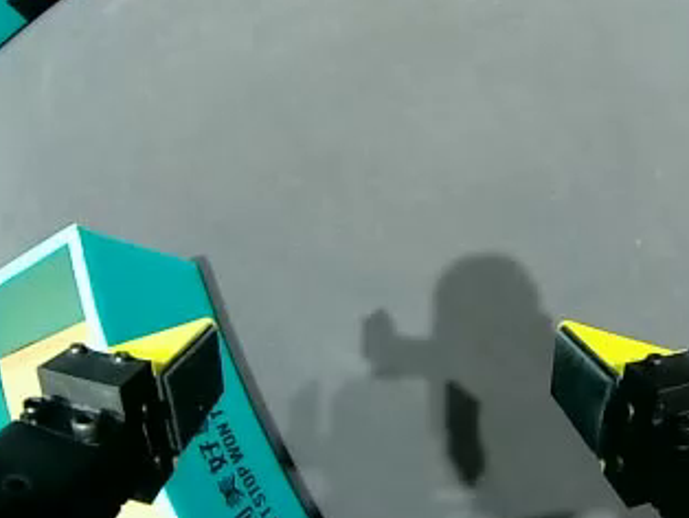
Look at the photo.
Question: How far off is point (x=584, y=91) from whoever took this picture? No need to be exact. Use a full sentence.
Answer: The depth at point (x=584, y=91) is 312 mm.

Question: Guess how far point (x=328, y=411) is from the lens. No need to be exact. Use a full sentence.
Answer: Point (x=328, y=411) appears at a camera distance of 325 mm.

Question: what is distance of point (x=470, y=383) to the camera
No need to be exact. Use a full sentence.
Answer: In this image, the depth of point (x=470, y=383) is roughly 308 mm.

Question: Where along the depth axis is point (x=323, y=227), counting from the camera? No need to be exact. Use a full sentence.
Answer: The distance from the camera to point (x=323, y=227) is 341 mm.

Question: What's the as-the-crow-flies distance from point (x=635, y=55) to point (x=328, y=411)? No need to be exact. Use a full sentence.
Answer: Going straight from point (x=635, y=55) to point (x=328, y=411) covers 375 mm.

